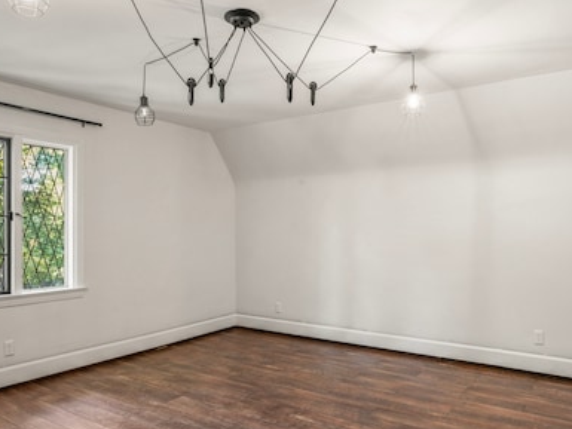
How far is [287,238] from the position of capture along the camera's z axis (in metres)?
5.60

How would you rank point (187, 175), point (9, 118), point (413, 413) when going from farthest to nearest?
point (187, 175) > point (9, 118) > point (413, 413)

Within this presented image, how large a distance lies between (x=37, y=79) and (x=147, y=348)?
282cm

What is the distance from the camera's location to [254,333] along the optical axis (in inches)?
222

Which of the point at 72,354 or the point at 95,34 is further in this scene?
the point at 72,354

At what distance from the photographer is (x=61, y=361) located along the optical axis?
4.06 m

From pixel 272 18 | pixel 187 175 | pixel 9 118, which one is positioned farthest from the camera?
pixel 187 175

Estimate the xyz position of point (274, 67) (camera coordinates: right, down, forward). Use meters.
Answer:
(-0.09, -1.12, 3.46)

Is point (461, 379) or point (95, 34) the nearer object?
point (95, 34)

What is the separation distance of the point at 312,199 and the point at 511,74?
2.52 m

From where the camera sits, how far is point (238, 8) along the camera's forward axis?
253cm

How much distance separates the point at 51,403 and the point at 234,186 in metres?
3.43

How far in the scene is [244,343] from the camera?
16.8 ft

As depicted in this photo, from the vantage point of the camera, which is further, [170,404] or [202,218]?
[202,218]

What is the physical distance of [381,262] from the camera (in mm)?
4881

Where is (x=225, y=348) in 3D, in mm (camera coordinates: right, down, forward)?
(-675, 1485, 4920)

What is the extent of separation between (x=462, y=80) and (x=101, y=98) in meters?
3.24

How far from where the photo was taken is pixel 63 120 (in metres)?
4.17

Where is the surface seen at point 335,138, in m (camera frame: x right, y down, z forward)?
(0.54, -0.82, 4.94)

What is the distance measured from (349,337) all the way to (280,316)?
39.1 inches

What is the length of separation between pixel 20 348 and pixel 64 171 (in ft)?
5.35

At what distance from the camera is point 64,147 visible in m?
4.24

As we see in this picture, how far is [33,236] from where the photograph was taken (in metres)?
4.03
